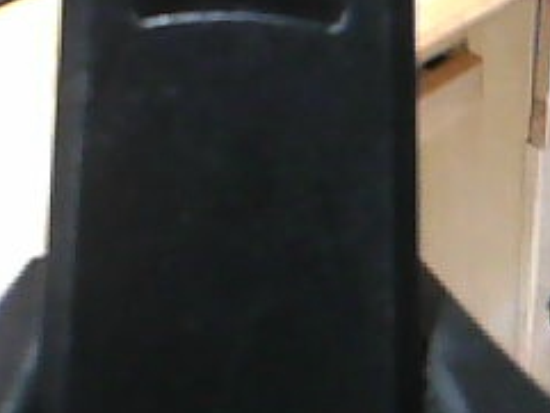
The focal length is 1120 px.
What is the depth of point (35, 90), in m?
0.840
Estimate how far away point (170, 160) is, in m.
0.096
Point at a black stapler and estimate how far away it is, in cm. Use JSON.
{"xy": [229, 124], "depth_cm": 9.7}
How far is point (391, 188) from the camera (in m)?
0.097
